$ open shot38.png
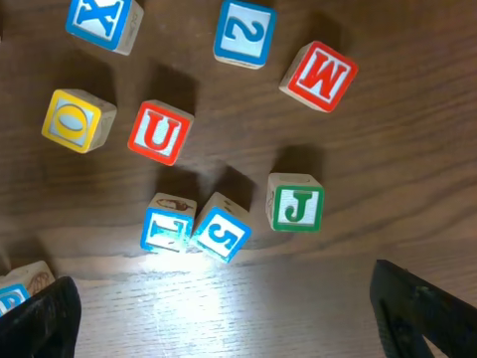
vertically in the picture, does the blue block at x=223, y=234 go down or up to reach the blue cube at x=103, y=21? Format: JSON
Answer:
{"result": "up"}
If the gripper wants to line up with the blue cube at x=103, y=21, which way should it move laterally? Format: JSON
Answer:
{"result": "left"}
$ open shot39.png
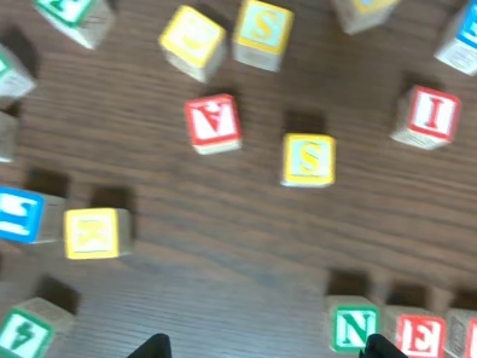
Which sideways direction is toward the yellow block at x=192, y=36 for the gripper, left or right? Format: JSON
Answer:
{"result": "left"}
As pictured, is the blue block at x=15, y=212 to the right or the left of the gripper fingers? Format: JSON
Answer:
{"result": "left"}
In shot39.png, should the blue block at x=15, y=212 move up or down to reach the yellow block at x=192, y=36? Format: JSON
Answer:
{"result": "up"}
